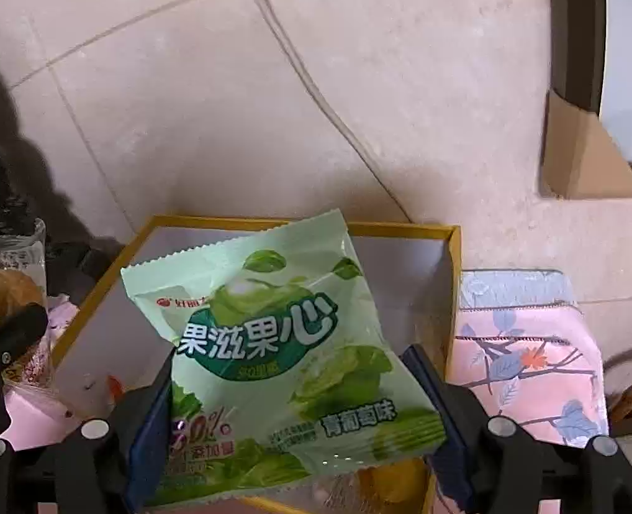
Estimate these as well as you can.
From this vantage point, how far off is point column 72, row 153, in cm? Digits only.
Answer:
39
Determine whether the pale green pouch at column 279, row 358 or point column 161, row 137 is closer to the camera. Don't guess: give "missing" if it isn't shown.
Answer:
pale green pouch at column 279, row 358
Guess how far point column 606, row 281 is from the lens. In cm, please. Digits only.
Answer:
39
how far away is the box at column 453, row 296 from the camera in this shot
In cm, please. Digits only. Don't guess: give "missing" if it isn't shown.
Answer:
25
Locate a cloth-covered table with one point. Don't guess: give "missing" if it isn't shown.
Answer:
missing
